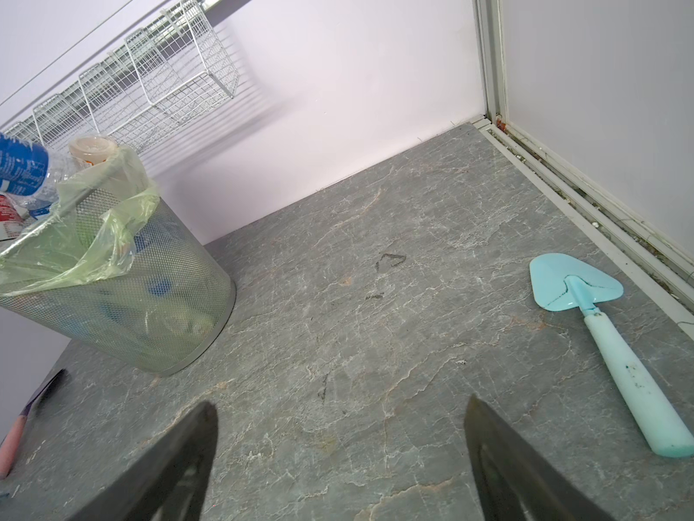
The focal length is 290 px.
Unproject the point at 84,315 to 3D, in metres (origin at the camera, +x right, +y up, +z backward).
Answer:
(-0.352, -0.068, -0.385)

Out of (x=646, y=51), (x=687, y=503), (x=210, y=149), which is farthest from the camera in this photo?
(x=210, y=149)

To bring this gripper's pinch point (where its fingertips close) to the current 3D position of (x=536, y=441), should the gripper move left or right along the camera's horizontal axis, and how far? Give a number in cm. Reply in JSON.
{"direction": "right", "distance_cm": 16.5}

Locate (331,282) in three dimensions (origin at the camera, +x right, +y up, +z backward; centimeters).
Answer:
(-2.6, -3.3, -48.6)

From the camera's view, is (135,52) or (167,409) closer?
(167,409)

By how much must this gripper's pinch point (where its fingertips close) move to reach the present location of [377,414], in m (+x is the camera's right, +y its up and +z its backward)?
(0.036, -0.109, -0.229)

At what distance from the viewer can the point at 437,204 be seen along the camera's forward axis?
1.630 feet

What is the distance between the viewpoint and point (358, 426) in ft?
1.068

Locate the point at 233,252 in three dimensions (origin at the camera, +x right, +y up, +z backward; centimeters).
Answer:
(-27.2, 2.0, -69.0)

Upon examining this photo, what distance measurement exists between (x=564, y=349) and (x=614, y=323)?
0.167 ft

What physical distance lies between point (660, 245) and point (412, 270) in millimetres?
284

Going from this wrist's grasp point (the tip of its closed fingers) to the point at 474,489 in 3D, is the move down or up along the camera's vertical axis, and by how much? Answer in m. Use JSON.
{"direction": "down", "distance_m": 0.133}

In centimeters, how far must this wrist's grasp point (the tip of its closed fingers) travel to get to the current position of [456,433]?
24.2

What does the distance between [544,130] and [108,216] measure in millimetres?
683

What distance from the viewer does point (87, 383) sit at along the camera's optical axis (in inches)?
23.64

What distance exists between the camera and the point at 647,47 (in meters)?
0.291

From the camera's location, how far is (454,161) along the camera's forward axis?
55.1 centimetres

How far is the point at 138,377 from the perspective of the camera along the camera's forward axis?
0.544m

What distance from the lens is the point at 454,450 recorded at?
27.8cm

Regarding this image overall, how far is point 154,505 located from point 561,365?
329mm

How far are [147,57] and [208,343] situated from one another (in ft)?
1.651

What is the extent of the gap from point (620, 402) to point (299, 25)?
26.24 inches

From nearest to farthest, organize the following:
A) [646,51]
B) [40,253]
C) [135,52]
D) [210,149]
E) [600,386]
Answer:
[600,386]
[646,51]
[40,253]
[135,52]
[210,149]

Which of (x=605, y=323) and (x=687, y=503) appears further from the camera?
(x=605, y=323)

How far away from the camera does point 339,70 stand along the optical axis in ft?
1.901

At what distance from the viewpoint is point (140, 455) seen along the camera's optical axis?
1.399 feet
